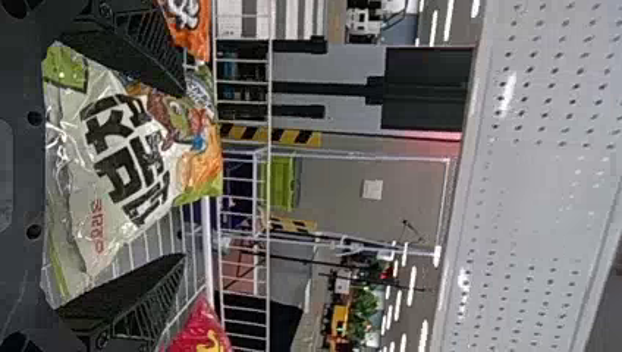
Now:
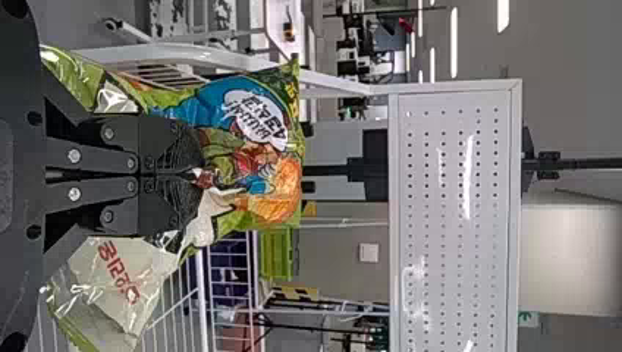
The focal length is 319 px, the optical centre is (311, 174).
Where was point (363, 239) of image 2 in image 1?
[367, 176]
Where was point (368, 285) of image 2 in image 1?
[368, 222]
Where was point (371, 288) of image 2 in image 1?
[370, 225]
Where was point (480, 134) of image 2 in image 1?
out of view
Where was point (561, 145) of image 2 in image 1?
hidden
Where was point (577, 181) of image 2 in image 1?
hidden
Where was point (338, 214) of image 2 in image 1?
[344, 148]
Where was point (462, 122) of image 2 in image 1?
out of view
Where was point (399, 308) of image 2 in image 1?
[462, 222]
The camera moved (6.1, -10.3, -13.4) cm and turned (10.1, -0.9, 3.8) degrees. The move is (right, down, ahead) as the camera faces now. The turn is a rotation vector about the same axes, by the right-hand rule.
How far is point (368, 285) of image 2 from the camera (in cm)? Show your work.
In image 1: (368, 222)
Lens distortion: small
Corrected for the turn = (368, 222) rotated by (-10.1, 0.9, -3.8) degrees = (381, 278)
Disparity in x = 381 - 368 = 13 px
Pixels from centre = 381 - 311 = 70 px
Depth = (focal length * move right - pixels from centre * move ahead) / disparity = (319 * 6.1 - 70 * (-13.4)) / 13 = (1945.9 - (-938)) / 13 = 2883.9 / 13 = 221.8 cm
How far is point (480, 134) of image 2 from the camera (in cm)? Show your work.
In image 1: out of view, so can't triangulate
Estimated depth: about 47.7 cm
